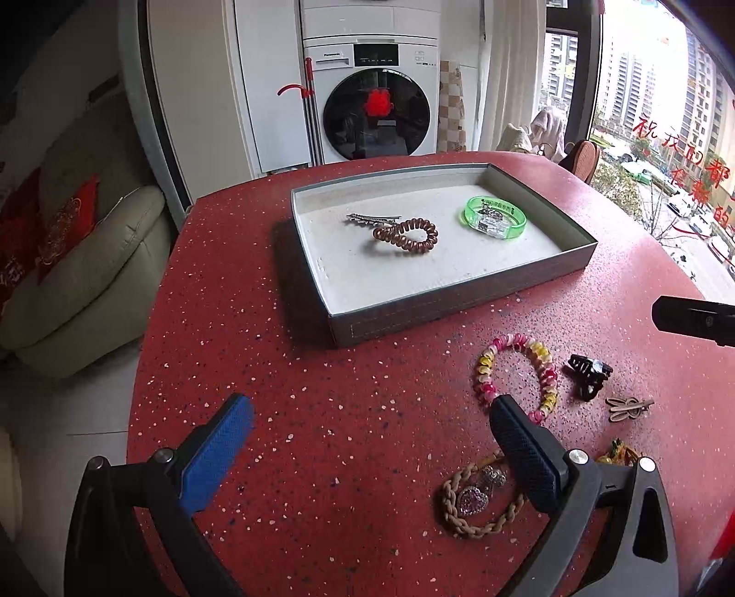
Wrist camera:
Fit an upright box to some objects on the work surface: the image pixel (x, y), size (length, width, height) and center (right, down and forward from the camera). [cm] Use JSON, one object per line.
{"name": "black hair claw clip", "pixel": [595, 372], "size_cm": [4.0, 2.9, 2.1], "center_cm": [16.6, 5.7, 15.5]}

